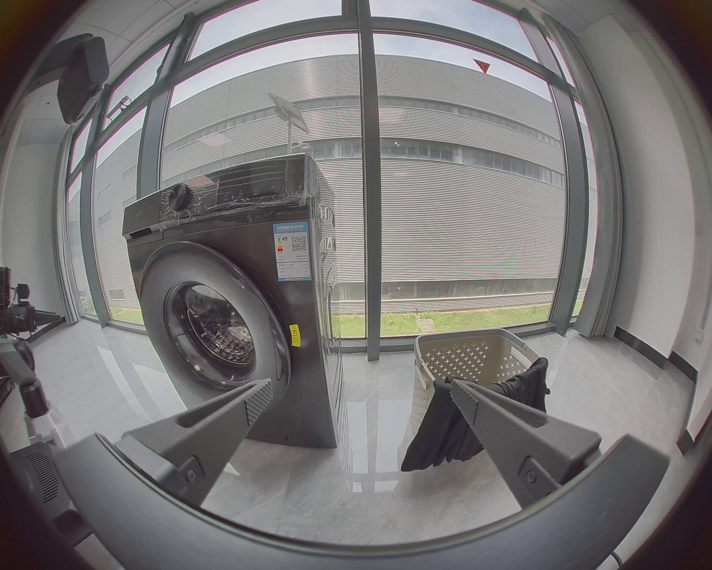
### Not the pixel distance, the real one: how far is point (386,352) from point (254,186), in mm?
1038

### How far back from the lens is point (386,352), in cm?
108.6

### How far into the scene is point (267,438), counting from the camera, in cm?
51.2

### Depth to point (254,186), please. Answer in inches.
11.9

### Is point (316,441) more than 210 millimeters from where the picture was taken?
yes

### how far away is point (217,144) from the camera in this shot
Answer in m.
0.814

